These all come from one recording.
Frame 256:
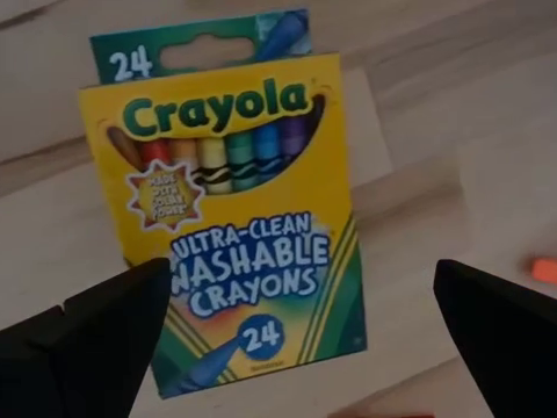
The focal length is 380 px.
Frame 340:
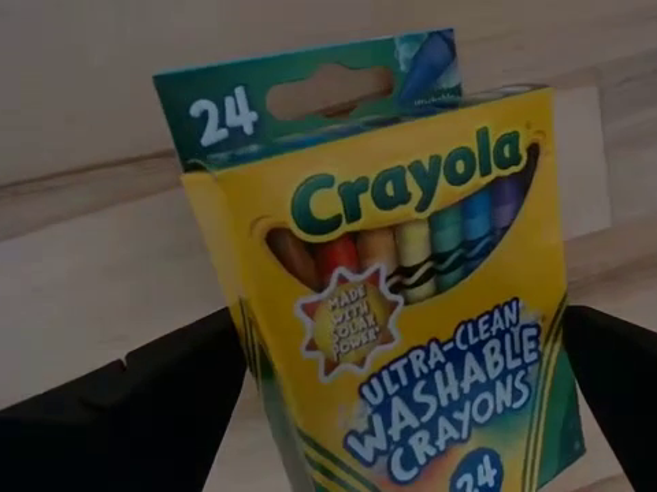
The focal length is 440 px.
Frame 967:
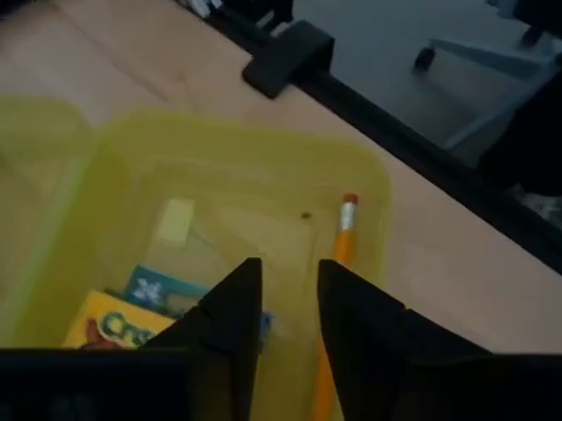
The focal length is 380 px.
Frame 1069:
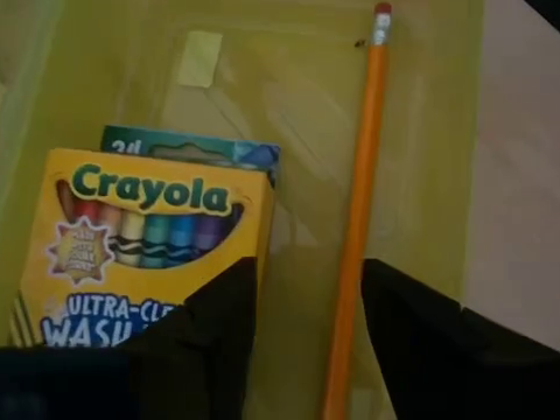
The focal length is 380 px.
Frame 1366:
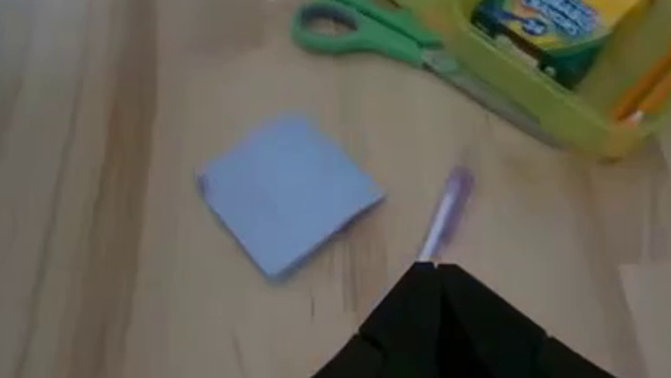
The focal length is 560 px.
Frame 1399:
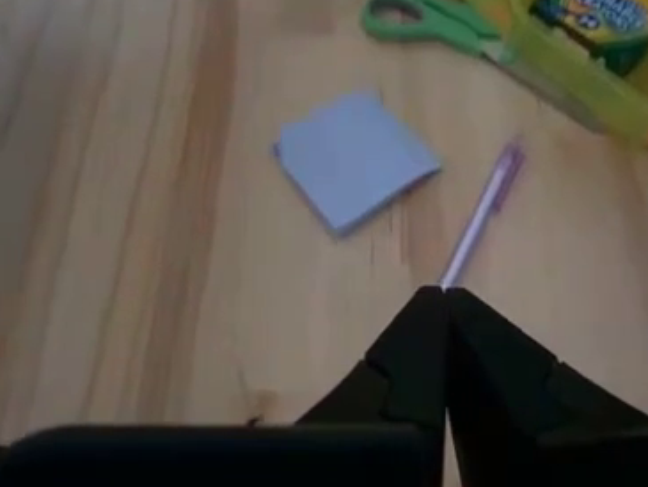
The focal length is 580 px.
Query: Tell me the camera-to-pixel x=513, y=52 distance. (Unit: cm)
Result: 36.8 cm
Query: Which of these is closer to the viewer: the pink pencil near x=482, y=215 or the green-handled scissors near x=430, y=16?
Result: The pink pencil
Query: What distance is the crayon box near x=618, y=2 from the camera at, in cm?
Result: 34.4 cm
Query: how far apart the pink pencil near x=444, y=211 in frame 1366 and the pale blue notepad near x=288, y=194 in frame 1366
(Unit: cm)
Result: 8.4 cm
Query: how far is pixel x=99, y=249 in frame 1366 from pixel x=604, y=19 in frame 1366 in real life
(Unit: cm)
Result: 31.4 cm
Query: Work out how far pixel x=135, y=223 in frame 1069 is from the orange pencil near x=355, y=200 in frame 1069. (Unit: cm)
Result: 7.6 cm
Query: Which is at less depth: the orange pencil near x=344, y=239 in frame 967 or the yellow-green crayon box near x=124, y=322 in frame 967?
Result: The yellow-green crayon box
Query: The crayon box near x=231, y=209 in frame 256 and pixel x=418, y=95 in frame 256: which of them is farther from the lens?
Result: Pixel x=418, y=95 in frame 256
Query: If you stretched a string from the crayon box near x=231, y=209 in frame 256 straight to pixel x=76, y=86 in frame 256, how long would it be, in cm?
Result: 6.2 cm
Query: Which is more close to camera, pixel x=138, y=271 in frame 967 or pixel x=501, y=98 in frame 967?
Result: Pixel x=138, y=271 in frame 967
